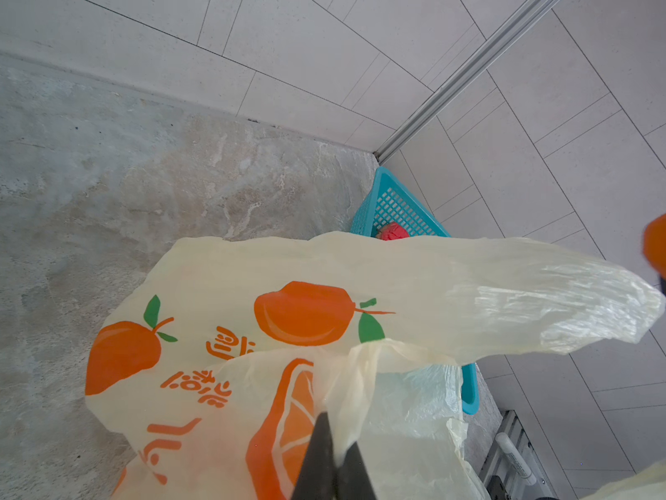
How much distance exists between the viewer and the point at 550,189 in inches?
24.22

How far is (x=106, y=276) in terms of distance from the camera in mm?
270

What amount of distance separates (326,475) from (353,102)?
659 mm

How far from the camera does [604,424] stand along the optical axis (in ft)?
1.885

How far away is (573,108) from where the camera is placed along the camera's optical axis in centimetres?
58.4

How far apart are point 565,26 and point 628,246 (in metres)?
0.427

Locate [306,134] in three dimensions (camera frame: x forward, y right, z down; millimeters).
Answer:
(623, -58, -234)

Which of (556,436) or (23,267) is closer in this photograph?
(23,267)

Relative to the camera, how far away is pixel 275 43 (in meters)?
0.449

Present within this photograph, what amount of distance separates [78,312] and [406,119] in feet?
2.488

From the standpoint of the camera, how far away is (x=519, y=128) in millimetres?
643

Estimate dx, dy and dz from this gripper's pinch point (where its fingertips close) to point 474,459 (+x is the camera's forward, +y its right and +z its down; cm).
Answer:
(41.3, 26.8, 31.0)

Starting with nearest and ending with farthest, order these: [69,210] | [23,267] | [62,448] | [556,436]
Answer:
[62,448]
[23,267]
[69,210]
[556,436]

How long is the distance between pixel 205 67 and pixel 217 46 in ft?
0.118

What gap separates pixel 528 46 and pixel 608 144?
0.836 ft

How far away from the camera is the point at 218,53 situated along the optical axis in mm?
424

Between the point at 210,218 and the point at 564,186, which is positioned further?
the point at 564,186

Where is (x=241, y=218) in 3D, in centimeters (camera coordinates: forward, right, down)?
(40.6, -13.4, -4.1)

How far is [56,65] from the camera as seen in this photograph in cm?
34.6

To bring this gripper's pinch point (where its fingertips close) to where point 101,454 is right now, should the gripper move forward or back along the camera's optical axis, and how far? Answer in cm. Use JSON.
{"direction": "forward", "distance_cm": 12.1}

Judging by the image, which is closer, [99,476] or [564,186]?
[99,476]

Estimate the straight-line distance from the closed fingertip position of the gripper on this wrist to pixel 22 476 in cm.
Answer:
25.4

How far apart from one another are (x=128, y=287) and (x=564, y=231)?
0.777m

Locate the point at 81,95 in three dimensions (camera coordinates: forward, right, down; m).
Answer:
(0.339, -0.302, -0.174)

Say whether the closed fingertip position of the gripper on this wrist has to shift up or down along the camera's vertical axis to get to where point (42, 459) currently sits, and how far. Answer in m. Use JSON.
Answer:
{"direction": "down", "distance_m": 0.088}

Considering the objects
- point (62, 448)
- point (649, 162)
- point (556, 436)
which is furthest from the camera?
point (556, 436)

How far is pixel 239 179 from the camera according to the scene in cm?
43.8
